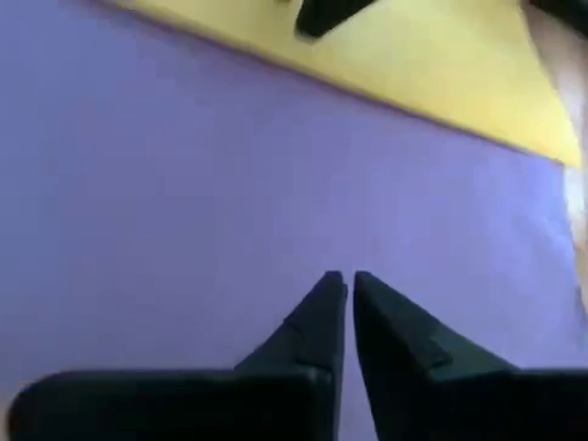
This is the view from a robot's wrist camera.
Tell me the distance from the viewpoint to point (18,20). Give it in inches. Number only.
6.1
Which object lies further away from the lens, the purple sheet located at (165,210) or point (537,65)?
point (537,65)
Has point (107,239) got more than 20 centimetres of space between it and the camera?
nope
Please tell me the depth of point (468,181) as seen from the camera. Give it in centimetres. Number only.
19.3
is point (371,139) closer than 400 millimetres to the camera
yep
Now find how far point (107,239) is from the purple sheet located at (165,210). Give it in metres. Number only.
0.021
